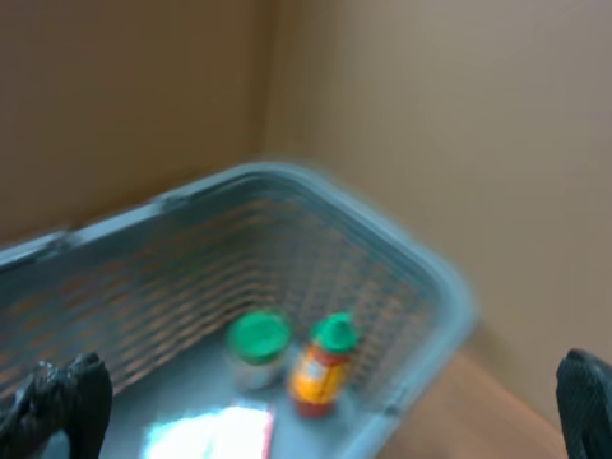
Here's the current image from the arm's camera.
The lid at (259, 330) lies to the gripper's left.
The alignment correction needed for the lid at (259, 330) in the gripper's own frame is 0.104 metres left and 0.265 metres down.
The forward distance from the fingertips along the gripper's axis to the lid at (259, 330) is 0.335 metres.
